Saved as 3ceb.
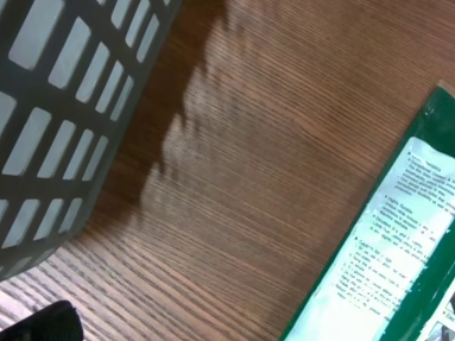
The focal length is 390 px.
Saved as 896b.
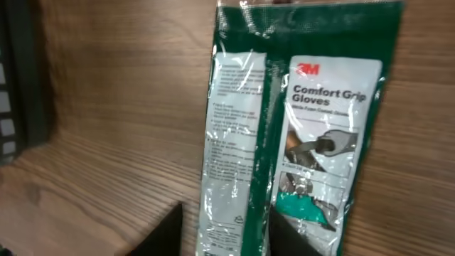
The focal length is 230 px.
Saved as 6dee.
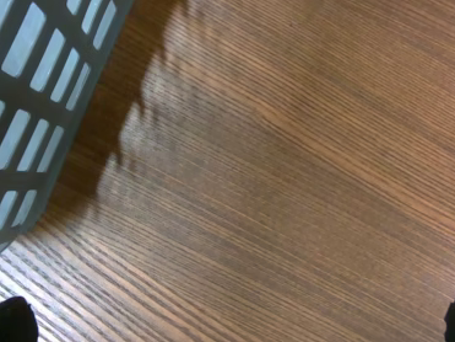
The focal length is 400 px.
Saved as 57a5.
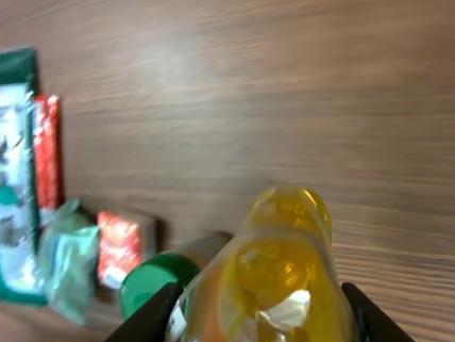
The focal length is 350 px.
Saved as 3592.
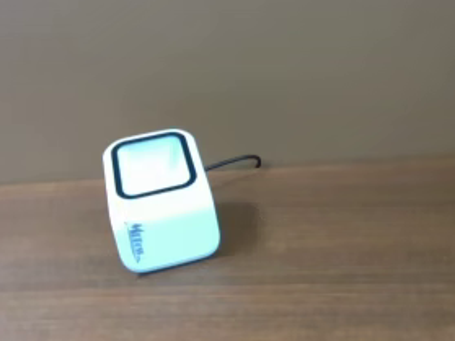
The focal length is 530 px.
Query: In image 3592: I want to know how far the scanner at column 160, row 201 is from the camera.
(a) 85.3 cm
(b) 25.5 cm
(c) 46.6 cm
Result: c
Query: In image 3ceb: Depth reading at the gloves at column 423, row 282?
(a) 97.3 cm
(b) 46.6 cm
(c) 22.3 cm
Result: c
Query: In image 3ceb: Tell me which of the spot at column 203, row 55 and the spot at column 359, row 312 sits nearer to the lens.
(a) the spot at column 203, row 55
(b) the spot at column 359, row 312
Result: b
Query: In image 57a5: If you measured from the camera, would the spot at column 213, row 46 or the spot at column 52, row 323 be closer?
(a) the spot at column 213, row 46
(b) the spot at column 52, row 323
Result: a
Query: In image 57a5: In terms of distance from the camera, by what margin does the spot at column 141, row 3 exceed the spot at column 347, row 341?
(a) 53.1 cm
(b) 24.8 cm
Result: b
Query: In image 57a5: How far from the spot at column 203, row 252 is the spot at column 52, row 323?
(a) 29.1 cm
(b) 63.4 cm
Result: a
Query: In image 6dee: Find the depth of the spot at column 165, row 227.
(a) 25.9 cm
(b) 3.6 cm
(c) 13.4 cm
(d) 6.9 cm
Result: a
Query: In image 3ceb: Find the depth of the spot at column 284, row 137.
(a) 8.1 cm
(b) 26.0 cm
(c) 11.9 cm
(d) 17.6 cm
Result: b
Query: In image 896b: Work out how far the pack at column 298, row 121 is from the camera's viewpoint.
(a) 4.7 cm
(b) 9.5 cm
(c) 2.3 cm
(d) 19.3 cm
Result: d
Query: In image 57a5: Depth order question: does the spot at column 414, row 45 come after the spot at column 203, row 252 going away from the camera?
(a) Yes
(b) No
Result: b
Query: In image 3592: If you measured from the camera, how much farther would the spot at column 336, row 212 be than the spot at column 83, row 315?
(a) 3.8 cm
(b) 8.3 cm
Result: b
